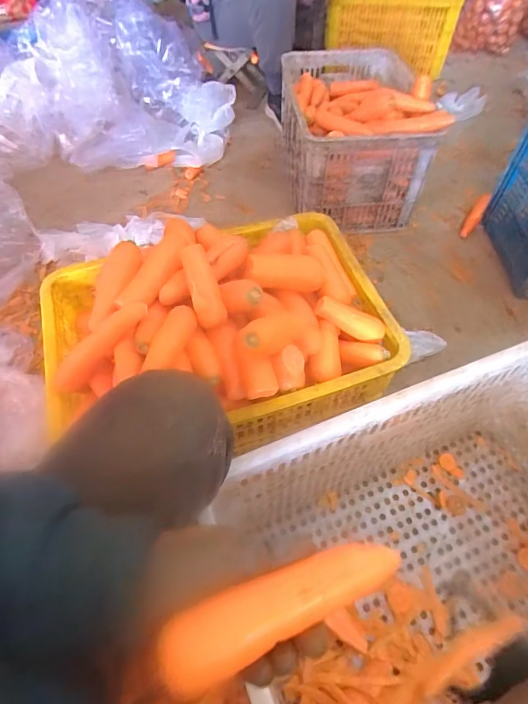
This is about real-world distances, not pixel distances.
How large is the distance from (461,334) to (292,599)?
973 mm

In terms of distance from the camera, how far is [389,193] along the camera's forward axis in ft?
3.938

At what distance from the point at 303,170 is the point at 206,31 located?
0.927 m

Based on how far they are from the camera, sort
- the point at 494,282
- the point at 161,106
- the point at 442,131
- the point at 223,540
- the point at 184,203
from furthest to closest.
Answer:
the point at 161,106 > the point at 184,203 > the point at 494,282 > the point at 442,131 > the point at 223,540

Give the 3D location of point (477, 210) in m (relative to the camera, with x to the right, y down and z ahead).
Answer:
(0.670, -0.445, 1.289)

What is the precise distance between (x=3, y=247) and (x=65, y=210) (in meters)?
0.379

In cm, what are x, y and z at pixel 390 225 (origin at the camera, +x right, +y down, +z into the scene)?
(39.5, -39.6, 128.6)

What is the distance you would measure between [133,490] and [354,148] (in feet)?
3.348

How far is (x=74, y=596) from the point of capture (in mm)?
257

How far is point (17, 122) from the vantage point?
1549mm

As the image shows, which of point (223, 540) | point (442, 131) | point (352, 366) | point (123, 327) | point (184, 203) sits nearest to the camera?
point (223, 540)

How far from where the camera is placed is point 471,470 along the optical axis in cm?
83.7

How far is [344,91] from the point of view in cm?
144.6

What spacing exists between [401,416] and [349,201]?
31.53 inches

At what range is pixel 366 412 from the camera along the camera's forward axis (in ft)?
1.798

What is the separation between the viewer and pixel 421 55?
1.933m

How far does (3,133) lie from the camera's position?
153.2 cm

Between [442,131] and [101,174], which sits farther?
[101,174]

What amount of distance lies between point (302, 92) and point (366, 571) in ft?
4.811

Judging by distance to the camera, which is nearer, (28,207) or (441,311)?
(441,311)

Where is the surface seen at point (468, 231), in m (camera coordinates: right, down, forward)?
(0.645, -0.382, 1.297)

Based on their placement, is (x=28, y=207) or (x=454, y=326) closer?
(x=454, y=326)

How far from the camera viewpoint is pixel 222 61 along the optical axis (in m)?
1.733
